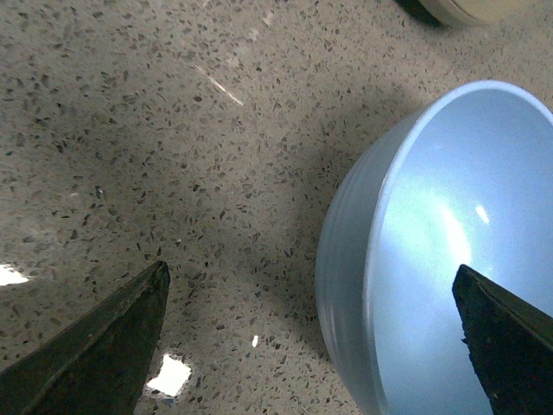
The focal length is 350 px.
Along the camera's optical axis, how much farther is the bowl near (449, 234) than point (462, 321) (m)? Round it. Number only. 0.08
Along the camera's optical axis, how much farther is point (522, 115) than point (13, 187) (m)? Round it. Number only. 0.03
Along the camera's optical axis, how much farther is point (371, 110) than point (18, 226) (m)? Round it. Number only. 0.07
